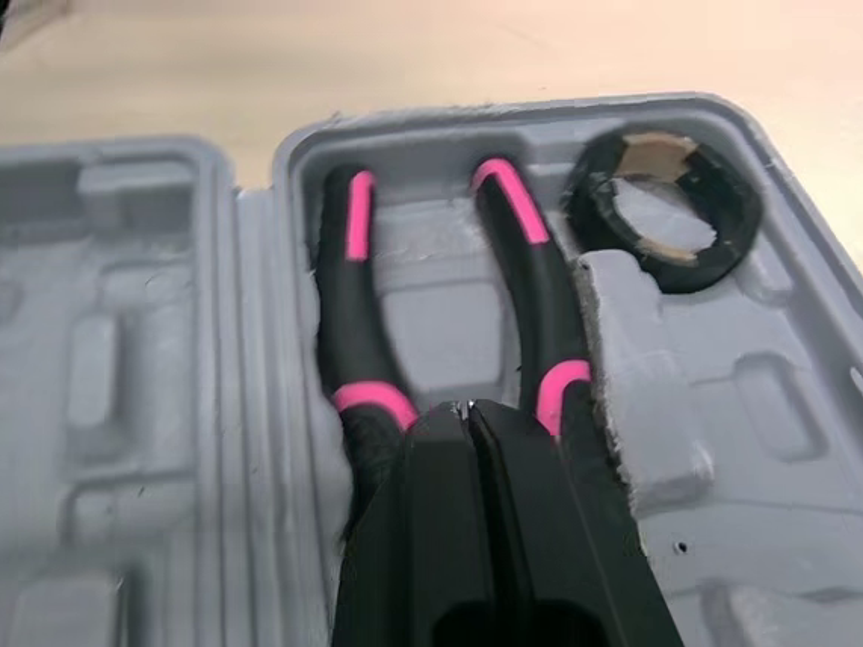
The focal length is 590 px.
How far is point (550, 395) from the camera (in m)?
0.112
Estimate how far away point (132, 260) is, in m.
0.140
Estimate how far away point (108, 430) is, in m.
0.114
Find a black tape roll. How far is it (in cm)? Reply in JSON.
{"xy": [723, 197], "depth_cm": 14.5}
